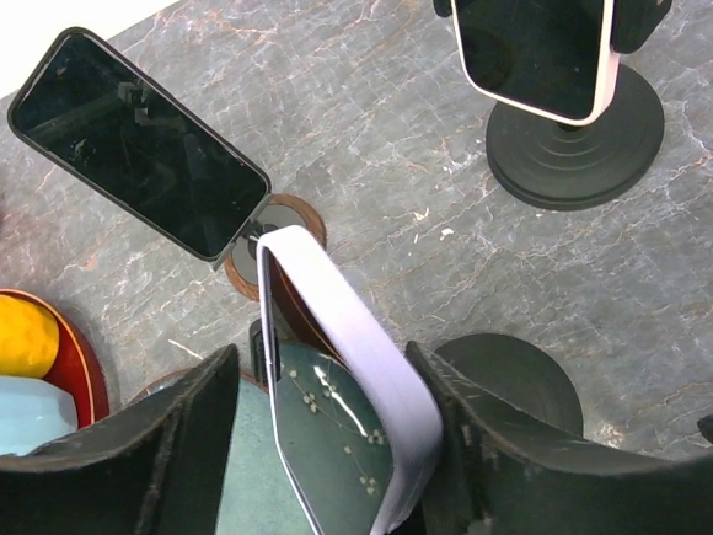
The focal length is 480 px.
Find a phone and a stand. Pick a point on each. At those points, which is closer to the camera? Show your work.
Phone: at (89, 111), depth ≈ 28.2 cm
Stand: at (556, 166), depth ≈ 32.4 cm
Comparison: 28.2 < 32.4
Closer to the camera: phone
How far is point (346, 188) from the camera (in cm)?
39.8
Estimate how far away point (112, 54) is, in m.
0.275
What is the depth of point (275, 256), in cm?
12.1
